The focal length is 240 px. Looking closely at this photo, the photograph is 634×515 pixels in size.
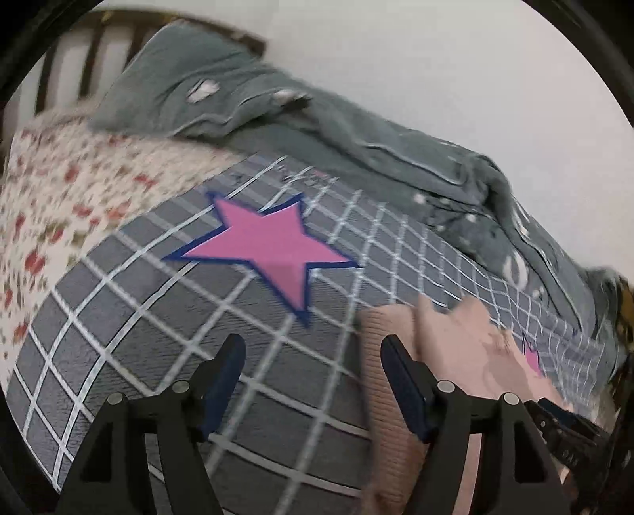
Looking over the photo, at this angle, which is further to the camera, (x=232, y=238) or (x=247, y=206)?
(x=247, y=206)

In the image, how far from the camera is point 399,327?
0.178m

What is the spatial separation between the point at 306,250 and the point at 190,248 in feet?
0.360

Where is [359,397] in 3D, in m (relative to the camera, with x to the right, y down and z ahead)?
(0.030, 0.079, 0.143)

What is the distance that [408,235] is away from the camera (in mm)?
345

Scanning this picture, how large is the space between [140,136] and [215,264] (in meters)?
0.410

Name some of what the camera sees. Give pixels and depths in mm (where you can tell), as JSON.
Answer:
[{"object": "floral sheet", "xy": [60, 198]}, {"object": "checked bedspread", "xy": [119, 357], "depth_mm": 103}]

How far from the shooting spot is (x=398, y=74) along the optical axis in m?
0.573

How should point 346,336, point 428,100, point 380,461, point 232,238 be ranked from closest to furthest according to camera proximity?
point 380,461, point 346,336, point 232,238, point 428,100

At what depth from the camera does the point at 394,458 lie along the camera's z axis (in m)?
0.102

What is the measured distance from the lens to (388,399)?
0.131 metres

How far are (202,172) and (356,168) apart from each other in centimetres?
25.1

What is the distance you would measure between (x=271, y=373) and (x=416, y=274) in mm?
239

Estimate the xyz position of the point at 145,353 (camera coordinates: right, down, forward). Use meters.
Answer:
(-0.097, 0.045, 0.112)

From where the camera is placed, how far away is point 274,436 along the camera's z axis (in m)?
0.108

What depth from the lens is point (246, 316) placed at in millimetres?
157

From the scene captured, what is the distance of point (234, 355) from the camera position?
95 mm
